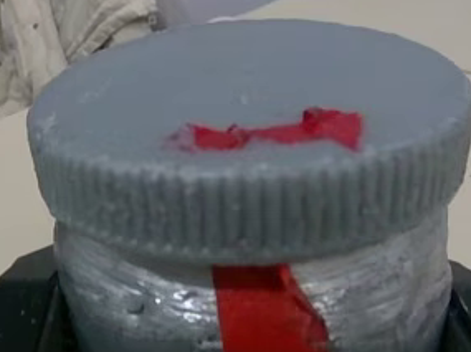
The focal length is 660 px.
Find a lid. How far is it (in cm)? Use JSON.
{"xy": [253, 137], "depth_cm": 6.1}
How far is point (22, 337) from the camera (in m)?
0.068
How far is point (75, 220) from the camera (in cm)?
6.3
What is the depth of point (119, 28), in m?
0.908
